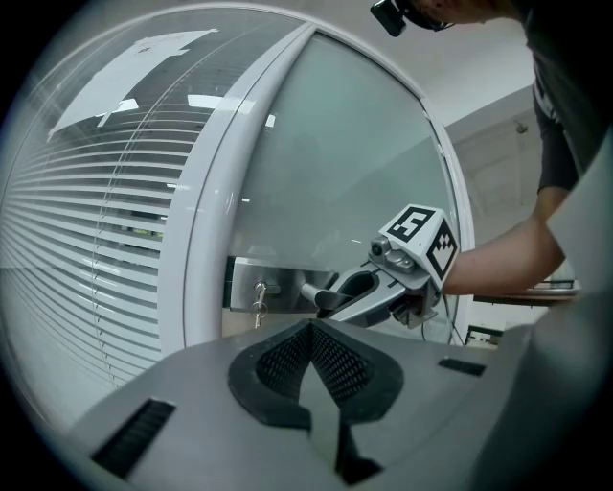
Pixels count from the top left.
**Question:** Please report the distance between the lens and the spot at pixel x=244, y=262.
1. 171 millimeters 2. 326 millimeters
**Answer:** 1

**Question:** If I drew a straight line from the spot at pixel x=258, y=291 to the key at x=256, y=309, how long would it be?
1. 25 millimeters 2. 42 millimeters
**Answer:** 1

**Question:** How far away does the steel lock plate at x=263, y=285 sit from the point where this was shot?
1. 367 millimeters 2. 178 millimeters
**Answer:** 2

**Question:** How far does the key at x=256, y=309 lie from the point of view of this shot?
1. 1456 millimeters 2. 355 millimeters 3. 175 millimeters 4. 719 millimeters
**Answer:** 3

**Question:** I'd like to know the distance between the spot at pixel x=230, y=172 and the steel lock plate at x=263, y=285.
1. 310 millimeters 2. 674 millimeters 3. 143 millimeters 4. 1464 millimeters
**Answer:** 3

**Question:** i need the depth for the spot at pixel x=258, y=291
1. 43 millimeters 2. 361 millimeters 3. 177 millimeters 4. 87 millimeters
**Answer:** 3

**Question:** Checking: how far is the spot at pixel x=427, y=242 from my camera right now?
1. 57 millimeters 2. 117 millimeters
**Answer:** 2

